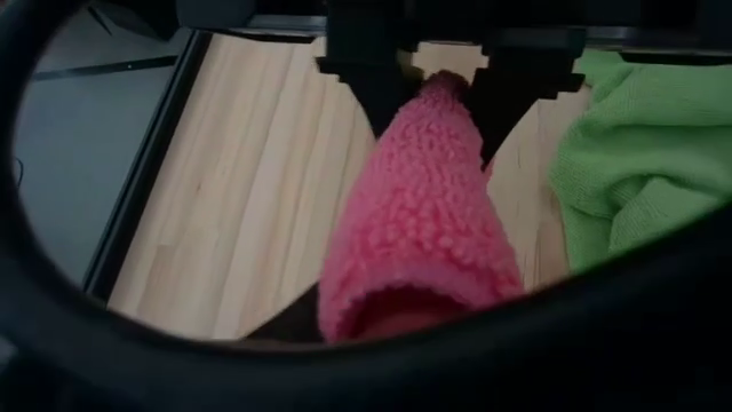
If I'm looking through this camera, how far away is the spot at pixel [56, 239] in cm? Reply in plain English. It's 168.7 cm away.
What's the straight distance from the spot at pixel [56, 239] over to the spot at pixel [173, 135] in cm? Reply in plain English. Roughly 176.7 cm.
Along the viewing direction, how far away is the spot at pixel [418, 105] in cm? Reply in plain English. 11.1 cm from the camera.
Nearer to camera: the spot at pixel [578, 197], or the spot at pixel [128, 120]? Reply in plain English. The spot at pixel [578, 197] is nearer.
